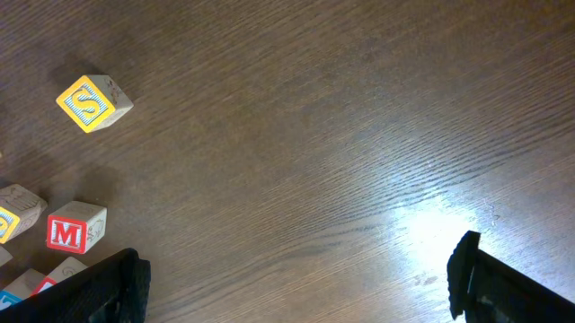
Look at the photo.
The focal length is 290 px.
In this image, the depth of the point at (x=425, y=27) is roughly 9 inches.
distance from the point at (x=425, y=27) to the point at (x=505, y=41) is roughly 3 inches
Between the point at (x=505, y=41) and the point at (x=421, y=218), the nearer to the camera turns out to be the point at (x=505, y=41).
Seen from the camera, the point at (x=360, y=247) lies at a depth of 11 inches.
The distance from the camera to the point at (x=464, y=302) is 3 inches.
